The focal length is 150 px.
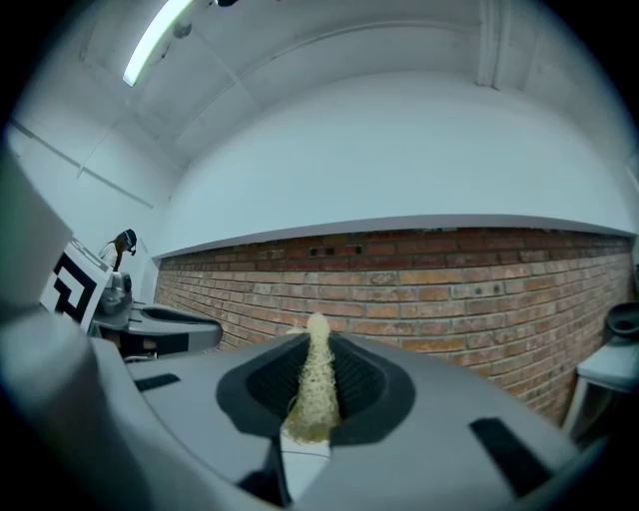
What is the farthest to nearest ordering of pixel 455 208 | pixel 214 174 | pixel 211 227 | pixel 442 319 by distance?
pixel 214 174
pixel 211 227
pixel 442 319
pixel 455 208

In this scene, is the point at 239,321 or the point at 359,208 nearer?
the point at 359,208

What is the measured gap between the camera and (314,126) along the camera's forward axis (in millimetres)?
725

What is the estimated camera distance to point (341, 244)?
2.022 feet

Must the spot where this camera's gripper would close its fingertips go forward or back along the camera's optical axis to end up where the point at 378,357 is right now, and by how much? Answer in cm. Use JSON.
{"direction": "back", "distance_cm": 4.0}

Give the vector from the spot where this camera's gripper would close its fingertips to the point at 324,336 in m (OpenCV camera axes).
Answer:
(0.010, 0.009, 0.004)

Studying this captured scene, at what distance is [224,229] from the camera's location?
2.367 feet

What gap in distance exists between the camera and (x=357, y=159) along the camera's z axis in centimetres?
53.8

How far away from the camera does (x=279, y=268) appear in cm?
69.3

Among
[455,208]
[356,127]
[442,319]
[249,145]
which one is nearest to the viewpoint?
[455,208]

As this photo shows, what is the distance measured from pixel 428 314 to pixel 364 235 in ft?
1.24

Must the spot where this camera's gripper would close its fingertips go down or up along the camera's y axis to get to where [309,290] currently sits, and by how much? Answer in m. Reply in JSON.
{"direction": "down", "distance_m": 0.084}

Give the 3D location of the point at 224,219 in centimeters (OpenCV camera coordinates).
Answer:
(-54.0, -21.7, 74.9)

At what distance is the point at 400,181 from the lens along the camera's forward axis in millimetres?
450

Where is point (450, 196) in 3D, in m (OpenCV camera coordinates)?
(0.420, -0.199, 0.377)

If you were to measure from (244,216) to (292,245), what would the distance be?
11.07 inches

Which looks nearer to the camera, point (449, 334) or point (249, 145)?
point (449, 334)

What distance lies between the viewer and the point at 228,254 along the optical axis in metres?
0.87

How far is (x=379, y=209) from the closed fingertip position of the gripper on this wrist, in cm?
44.9

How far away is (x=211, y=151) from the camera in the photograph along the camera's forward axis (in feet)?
4.61

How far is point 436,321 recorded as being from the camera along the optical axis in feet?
1.35

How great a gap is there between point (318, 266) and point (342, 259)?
0.355 ft

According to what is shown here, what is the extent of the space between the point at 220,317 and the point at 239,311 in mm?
174

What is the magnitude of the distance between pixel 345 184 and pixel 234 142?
4.615ft

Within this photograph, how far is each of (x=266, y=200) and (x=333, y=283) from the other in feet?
1.59

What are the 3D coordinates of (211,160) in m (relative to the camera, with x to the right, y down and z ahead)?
(-1.187, -1.062, 1.256)

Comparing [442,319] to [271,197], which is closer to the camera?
[442,319]
